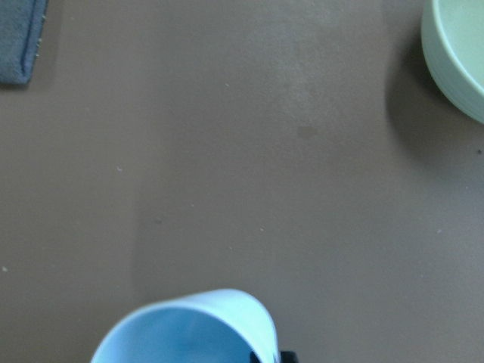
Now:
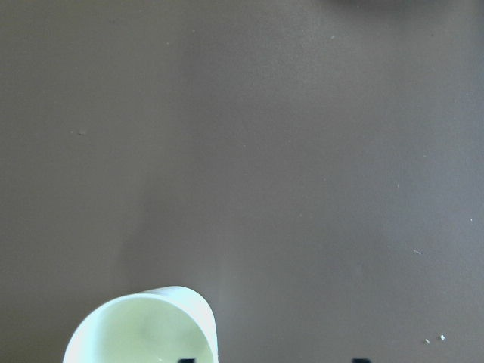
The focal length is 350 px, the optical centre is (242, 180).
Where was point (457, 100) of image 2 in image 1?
out of view
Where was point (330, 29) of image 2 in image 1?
[433, 219]
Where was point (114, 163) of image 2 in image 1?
out of view
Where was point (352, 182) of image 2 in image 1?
out of view
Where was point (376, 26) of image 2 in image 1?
out of view
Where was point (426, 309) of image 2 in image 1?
out of view
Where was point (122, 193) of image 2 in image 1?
out of view
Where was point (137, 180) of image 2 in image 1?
out of view
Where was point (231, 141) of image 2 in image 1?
out of view
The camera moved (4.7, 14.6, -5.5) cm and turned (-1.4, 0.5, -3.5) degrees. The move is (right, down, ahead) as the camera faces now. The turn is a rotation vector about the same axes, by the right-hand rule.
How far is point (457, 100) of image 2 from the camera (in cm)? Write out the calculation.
Match in image 1: out of view, so can't triangulate
Depth ≈ 26.8 cm
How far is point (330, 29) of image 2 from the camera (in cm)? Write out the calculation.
Match in image 1: (433, 219)
Lens distortion: small
With the camera's turn undone = (433, 219) rotated by (1.4, -0.5, 3.5) degrees = (426, 222)
Parallax in y = 222 − 29 = 193 px
Pixels from centre = 222 − 180 = 42 px
Depth = (focal length × move down − pixels from centre × move ahead) ÷ parallax = (350 × 14.6 − 42 × (-5.5)) ÷ 193 = (5110 − (-231)) ÷ 193 = 5341 ÷ 193 = 27.7 cm
